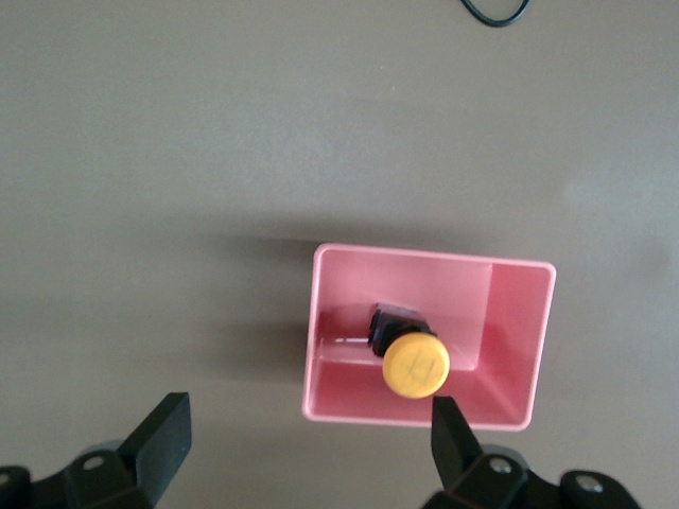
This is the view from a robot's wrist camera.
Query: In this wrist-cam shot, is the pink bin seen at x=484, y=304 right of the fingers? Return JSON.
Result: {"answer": true}
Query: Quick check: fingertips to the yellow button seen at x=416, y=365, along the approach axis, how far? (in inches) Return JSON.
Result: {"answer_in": 2.8}
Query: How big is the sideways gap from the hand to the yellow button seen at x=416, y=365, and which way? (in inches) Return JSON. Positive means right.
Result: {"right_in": 2.1}
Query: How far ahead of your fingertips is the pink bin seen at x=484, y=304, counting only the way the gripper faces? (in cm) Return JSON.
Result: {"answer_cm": 15.4}
